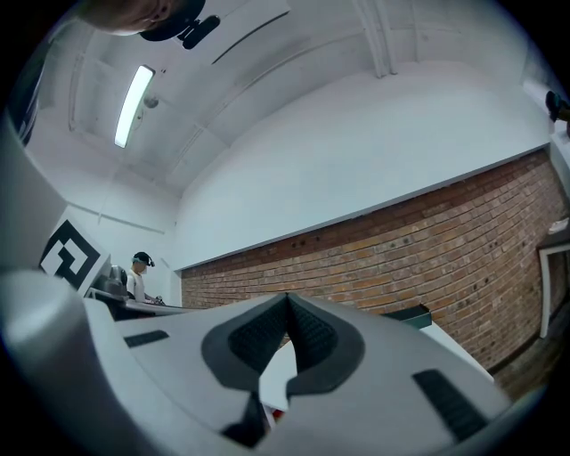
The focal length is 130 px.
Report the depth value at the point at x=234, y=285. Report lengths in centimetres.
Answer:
It's about 124.3 centimetres away.
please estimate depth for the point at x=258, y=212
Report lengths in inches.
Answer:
Depth: 43.8 inches.
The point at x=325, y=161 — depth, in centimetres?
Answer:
Close to 90.4 centimetres.
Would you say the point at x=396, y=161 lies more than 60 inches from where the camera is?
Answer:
No.
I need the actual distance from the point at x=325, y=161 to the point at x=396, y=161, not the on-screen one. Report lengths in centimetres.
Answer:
That's roughly 47.8 centimetres.
